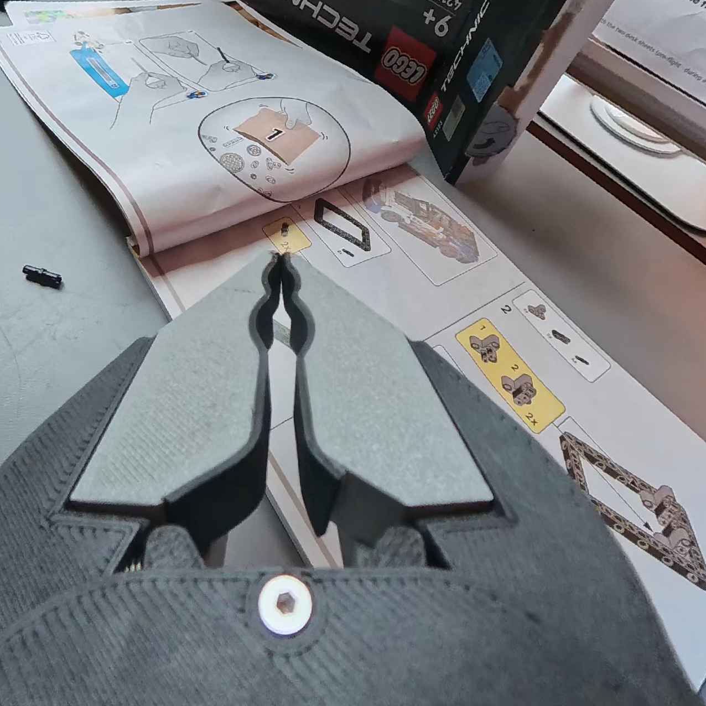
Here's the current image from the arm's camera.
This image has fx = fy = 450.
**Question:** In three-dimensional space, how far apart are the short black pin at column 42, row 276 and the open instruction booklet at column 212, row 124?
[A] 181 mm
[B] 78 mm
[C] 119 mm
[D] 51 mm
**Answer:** C

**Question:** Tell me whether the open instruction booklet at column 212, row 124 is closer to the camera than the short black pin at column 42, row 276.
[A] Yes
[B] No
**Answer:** B

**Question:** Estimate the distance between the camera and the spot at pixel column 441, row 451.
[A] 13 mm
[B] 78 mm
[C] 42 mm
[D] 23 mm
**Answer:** B

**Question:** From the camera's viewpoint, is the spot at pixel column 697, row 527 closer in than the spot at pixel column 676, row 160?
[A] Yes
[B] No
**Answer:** A

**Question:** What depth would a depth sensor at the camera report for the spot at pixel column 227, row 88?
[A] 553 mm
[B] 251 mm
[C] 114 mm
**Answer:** B

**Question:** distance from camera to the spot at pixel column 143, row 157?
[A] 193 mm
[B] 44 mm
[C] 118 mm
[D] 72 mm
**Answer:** A

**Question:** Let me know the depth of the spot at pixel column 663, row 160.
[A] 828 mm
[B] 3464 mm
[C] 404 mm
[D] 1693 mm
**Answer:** C

